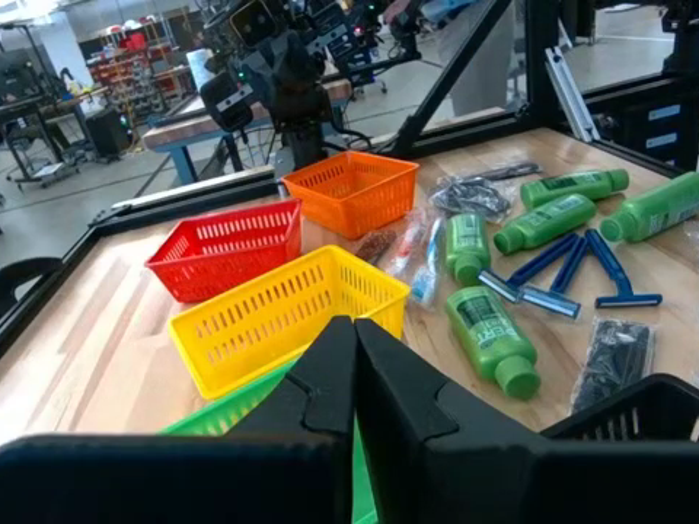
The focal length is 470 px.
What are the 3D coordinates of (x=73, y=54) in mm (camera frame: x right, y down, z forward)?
(-2591, -1953, 4203)

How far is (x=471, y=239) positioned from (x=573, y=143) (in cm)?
34.4

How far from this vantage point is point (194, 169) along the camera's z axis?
6.158 ft

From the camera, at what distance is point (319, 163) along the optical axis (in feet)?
2.153

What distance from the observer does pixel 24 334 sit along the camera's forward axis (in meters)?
0.525

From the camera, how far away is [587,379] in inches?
12.25

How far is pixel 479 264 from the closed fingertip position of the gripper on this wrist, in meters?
0.334

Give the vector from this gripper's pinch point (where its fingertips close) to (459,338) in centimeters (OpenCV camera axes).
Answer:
(8.0, 3.7, 24.6)

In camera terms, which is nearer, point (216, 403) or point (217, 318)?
point (216, 403)

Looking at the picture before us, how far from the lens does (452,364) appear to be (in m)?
0.347

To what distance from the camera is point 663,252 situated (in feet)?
1.357

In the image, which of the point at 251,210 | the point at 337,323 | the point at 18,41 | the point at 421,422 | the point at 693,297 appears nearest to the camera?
the point at 421,422

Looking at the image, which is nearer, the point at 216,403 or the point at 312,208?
the point at 216,403

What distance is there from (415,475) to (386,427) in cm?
1.2

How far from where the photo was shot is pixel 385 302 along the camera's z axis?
33.2 centimetres

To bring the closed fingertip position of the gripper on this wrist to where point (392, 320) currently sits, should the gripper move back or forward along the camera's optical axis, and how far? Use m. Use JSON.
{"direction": "forward", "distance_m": 0.226}

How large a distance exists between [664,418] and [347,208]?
359mm

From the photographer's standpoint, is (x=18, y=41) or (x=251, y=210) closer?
(x=251, y=210)

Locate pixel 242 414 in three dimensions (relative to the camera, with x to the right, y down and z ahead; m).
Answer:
(-0.065, 0.093, 0.281)

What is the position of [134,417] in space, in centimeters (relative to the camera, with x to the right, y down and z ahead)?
(-17.2, 12.4, 36.2)

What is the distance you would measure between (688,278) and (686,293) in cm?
2.1

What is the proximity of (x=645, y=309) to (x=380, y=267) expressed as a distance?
0.228 meters

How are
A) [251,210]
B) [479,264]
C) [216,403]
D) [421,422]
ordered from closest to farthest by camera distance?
[421,422], [216,403], [479,264], [251,210]

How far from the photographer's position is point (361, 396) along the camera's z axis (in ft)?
0.292

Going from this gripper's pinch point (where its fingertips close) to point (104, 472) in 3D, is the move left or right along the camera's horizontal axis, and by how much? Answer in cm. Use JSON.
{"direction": "left", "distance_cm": 1.9}

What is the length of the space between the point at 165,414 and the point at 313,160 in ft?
1.528

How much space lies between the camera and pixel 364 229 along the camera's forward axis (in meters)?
0.561
